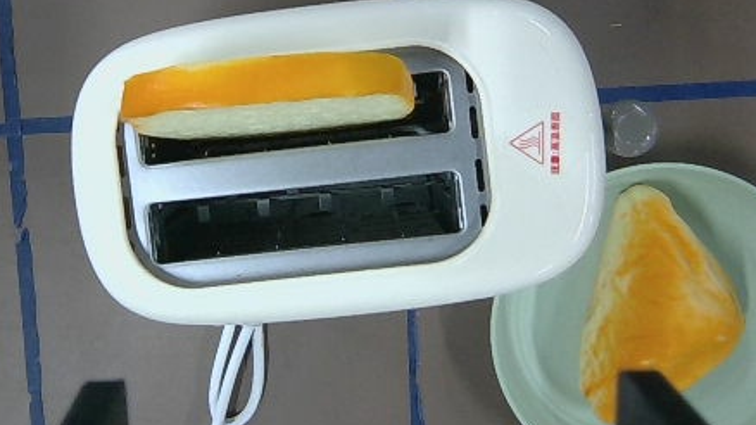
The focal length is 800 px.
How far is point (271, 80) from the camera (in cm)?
26.4
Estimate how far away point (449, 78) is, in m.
0.328
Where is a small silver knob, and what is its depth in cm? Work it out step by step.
Position in the image: (629, 130)
Edges: (631, 101), (631, 158)
Size in the image = 158 - 101 = 57 px
True size ≈ 3.6 cm
Distance from the camera = focal length * true size / size in the image = 800 * 3.6 / 57 = 50.5 cm
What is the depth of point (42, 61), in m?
0.488
